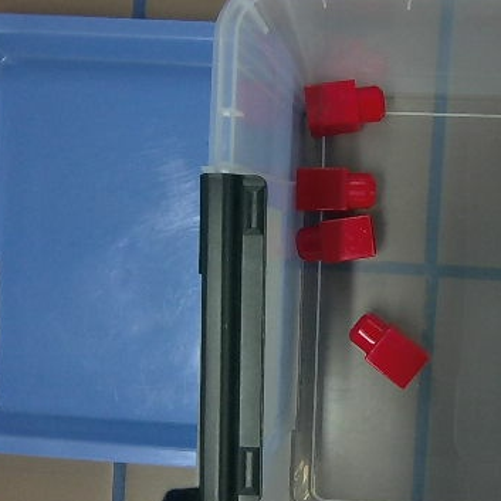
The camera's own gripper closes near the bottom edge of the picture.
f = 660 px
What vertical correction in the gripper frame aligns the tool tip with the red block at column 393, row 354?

down: 4.3cm

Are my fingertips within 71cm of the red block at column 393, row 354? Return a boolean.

true

